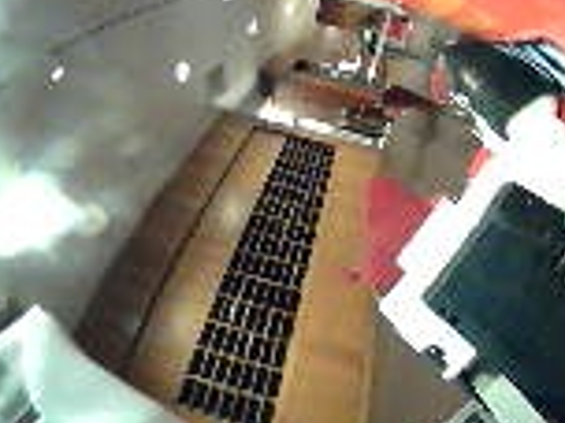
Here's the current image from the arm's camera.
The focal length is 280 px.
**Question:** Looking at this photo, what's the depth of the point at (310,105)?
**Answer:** 4.84 meters

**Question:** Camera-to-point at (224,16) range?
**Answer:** 3.34 meters

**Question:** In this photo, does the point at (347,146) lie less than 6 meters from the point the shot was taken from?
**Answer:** Yep

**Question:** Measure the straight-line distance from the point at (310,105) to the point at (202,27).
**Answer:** 2.35 meters

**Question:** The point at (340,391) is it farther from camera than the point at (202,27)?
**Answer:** Nope

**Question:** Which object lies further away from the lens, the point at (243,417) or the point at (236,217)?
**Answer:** The point at (236,217)

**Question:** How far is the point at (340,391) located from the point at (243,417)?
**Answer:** 0.89 meters

